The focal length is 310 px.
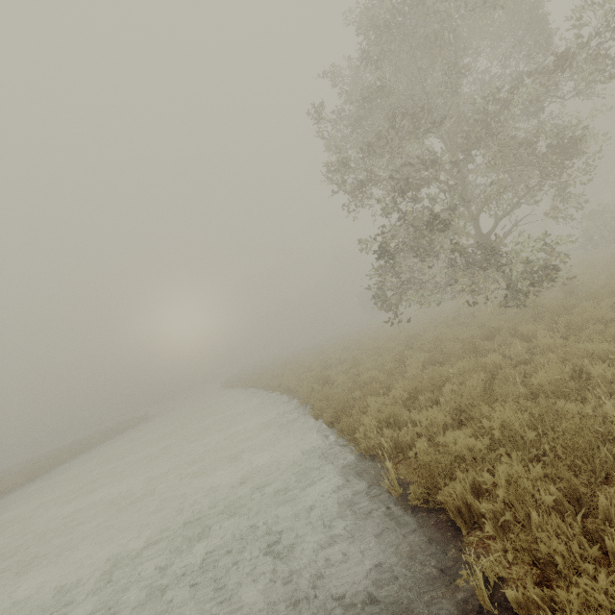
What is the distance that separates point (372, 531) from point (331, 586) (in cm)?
83

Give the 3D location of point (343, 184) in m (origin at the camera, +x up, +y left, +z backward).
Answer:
(4.62, -1.35, -11.52)

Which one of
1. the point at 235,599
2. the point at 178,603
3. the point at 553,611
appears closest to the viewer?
the point at 553,611

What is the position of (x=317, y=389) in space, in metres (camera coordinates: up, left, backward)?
(-3.34, -0.41, -12.48)

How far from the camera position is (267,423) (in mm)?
12305

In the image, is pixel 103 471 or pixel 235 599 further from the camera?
pixel 103 471

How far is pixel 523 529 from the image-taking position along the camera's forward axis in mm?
3094

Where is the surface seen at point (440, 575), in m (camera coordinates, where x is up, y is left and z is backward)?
(-2.63, -1.31, -3.03)

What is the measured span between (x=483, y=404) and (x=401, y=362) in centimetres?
600

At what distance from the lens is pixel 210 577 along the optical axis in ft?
14.7

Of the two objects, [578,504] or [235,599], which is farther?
[235,599]

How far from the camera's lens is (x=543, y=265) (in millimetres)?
9281

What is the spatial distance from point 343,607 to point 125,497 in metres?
10.1

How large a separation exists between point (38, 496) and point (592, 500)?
73.4 feet

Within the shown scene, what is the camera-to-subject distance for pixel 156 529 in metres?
6.88

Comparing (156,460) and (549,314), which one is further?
(156,460)

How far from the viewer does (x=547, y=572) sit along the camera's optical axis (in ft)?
8.39

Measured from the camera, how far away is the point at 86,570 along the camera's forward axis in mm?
6266

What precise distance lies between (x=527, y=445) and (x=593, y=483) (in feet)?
2.25

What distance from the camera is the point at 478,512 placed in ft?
10.8

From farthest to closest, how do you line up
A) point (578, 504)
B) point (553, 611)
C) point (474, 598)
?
1. point (578, 504)
2. point (474, 598)
3. point (553, 611)
